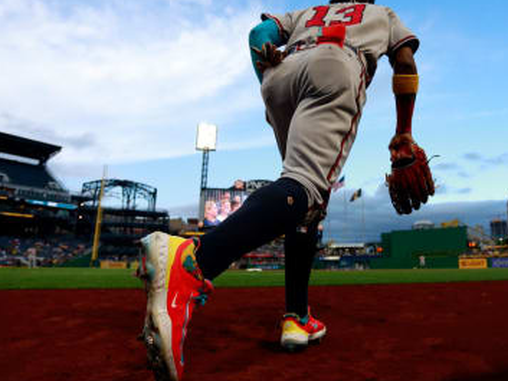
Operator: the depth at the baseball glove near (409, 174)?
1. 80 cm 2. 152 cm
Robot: 2.
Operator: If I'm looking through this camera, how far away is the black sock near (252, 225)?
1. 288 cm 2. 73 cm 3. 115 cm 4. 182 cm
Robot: 3.
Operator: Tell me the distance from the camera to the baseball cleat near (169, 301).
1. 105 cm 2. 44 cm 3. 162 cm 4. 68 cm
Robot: 1.
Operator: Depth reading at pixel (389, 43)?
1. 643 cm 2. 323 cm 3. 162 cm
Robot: 3.
